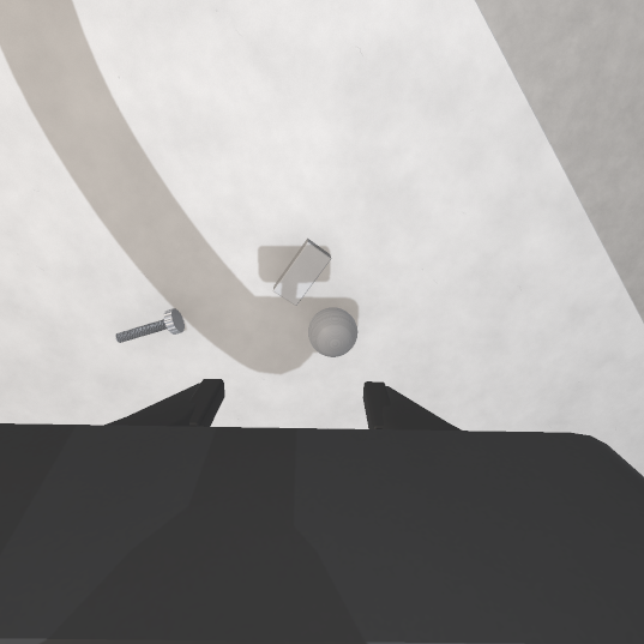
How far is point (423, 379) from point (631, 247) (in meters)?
1.302

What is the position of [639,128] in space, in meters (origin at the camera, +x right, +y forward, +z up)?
(0.988, 1.128, 0.598)

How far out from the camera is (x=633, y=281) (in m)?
1.347

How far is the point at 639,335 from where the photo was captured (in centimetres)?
47.9

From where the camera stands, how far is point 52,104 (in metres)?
0.336

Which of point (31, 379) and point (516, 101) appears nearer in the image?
point (516, 101)

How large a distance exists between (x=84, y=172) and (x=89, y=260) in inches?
3.53

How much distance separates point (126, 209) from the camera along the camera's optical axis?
0.376 m

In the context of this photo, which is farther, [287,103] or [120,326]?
[120,326]

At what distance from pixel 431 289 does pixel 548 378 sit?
0.746 ft

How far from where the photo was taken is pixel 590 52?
1.036 metres

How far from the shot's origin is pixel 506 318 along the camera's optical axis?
1.498 feet

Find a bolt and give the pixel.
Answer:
[169, 322]

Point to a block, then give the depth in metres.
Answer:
[301,272], 0.394 metres

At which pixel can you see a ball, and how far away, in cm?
(332, 332), 39.0 cm

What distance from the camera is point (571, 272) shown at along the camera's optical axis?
1.430 ft

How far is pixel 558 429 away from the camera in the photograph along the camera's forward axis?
0.542 m

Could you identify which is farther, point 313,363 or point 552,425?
point 552,425

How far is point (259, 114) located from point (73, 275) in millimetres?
261

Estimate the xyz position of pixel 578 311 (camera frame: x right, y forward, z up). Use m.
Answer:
(0.326, 0.458, 0.013)
